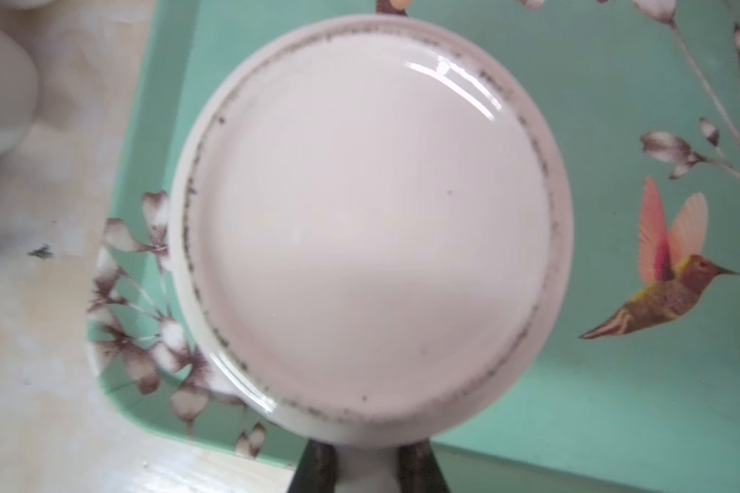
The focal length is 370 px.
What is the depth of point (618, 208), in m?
0.152
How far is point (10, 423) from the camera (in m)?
0.177
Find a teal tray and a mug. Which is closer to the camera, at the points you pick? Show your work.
Teal tray: pixel (649, 395), depth ≈ 14.3 cm
Mug: pixel (367, 220), depth ≈ 7.4 cm
Depths: 7.4 < 14.3
Closer: mug
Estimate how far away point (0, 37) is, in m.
0.184
